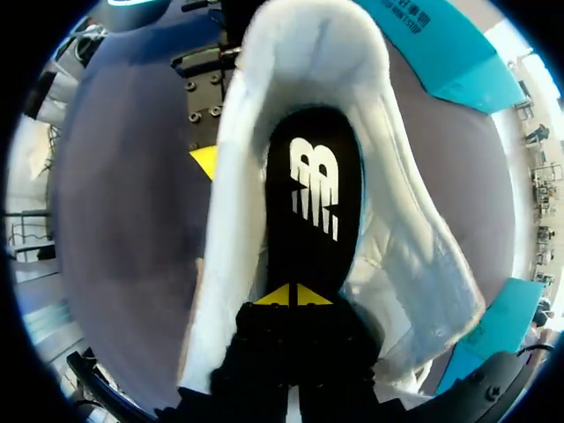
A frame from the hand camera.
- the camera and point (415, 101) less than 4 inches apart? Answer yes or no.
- No.
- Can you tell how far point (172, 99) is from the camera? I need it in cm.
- 12.7 centimetres.
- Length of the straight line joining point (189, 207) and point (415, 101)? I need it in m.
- 0.267 metres.
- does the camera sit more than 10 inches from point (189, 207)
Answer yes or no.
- No.
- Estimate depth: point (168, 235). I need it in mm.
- 129 millimetres.
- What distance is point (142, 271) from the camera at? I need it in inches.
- 4.9 inches.
